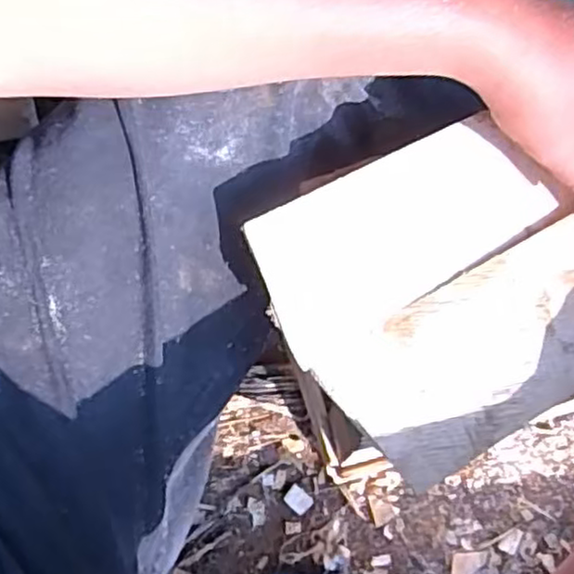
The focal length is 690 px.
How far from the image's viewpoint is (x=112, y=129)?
0.41 m

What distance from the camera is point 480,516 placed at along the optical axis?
0.57 m

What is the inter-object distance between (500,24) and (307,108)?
0.18 metres

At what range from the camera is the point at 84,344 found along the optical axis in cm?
39.6

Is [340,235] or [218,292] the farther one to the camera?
[218,292]

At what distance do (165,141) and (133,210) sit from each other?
4.7 centimetres

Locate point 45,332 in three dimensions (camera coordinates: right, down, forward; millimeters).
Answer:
(-132, 25, 388)

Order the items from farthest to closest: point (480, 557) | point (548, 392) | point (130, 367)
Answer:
point (480, 557) → point (130, 367) → point (548, 392)

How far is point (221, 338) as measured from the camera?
1.465 ft

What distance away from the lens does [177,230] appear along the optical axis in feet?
1.38

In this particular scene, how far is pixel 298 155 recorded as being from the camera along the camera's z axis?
0.45m

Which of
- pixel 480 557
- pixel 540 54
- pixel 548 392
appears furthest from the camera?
pixel 480 557

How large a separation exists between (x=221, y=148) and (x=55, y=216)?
10.6cm

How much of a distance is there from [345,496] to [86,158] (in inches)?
13.25

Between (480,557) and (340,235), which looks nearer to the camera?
(340,235)

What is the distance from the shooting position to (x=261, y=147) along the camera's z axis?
0.44 metres

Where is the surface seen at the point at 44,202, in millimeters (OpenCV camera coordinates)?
(-137, -48, 401)

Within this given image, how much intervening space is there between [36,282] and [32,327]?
2.5 centimetres

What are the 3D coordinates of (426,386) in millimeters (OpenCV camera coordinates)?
(75, 53, 364)

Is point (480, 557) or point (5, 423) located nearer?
point (5, 423)

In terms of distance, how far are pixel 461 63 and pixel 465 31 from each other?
1.7cm

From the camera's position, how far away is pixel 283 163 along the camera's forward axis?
44.7 centimetres

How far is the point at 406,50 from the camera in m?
0.30
